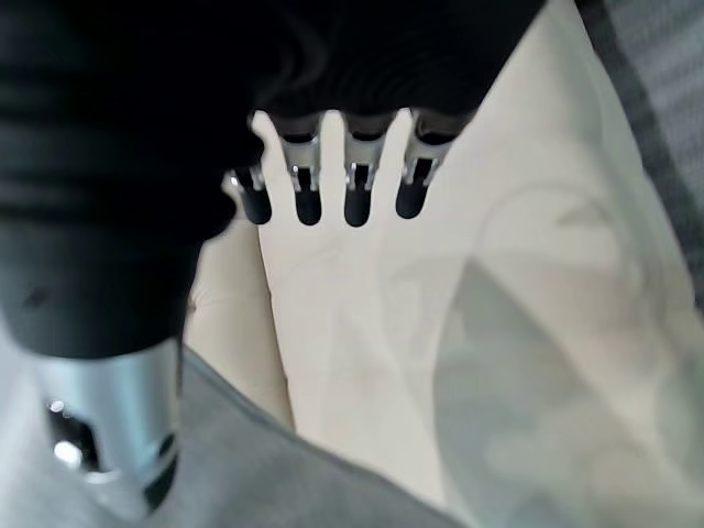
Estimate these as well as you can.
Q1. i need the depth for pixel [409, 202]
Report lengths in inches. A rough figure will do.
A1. Its depth is about 6 in.

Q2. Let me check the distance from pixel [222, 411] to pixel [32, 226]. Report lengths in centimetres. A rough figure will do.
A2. The distance is about 11 cm.

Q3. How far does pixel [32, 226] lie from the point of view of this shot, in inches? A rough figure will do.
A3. Its depth is about 2 in.

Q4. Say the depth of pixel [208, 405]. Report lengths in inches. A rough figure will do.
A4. Its depth is about 5 in.

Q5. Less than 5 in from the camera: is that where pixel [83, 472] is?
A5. Yes

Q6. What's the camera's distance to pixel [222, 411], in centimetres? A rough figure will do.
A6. I'd say 14 cm.

